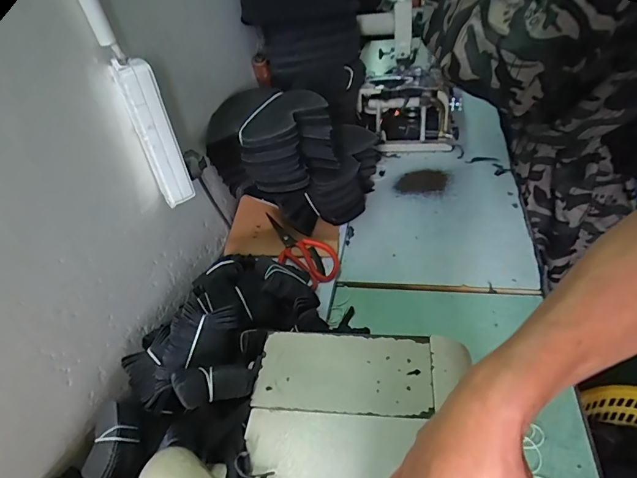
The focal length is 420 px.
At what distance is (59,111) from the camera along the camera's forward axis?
408 mm

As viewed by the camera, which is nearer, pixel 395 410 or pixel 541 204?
pixel 395 410

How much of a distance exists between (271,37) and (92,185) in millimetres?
508

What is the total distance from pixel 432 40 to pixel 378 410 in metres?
0.593

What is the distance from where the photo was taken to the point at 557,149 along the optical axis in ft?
2.316

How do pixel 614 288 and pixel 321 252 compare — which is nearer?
pixel 614 288

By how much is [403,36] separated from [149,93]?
23.91 inches

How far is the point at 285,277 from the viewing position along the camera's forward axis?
587mm

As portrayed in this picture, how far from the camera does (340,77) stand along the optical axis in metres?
0.836

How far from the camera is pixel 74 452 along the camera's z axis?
17.18 inches

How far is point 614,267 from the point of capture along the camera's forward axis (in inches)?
9.39

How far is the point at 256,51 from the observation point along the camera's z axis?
2.747ft

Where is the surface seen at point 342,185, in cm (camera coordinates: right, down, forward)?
(4.2, -9.6, 74.1)

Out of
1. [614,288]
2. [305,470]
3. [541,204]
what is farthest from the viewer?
[541,204]

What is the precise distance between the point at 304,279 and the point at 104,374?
0.281 m

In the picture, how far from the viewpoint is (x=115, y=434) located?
0.424 meters

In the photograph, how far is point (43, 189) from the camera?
0.395 m

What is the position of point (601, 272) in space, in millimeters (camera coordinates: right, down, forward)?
(163, 19, 240)

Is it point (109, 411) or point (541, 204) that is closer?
point (109, 411)

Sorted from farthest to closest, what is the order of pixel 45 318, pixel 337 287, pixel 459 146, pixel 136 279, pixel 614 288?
1. pixel 459 146
2. pixel 337 287
3. pixel 136 279
4. pixel 45 318
5. pixel 614 288

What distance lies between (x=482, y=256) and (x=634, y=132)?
0.955ft

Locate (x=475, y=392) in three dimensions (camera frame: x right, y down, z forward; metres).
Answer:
(0.087, 0.085, 0.230)

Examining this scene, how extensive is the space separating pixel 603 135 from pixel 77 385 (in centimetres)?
78.6
